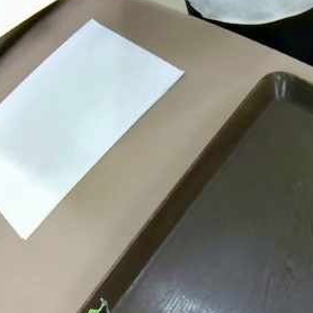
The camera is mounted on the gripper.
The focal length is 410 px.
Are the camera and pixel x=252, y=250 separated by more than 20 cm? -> Yes.
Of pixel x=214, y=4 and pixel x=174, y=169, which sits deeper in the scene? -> Pixel x=214, y=4.
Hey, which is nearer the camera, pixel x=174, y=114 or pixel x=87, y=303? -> Pixel x=87, y=303.
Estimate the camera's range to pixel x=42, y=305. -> 43 cm.
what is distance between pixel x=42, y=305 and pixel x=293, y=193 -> 31 cm.
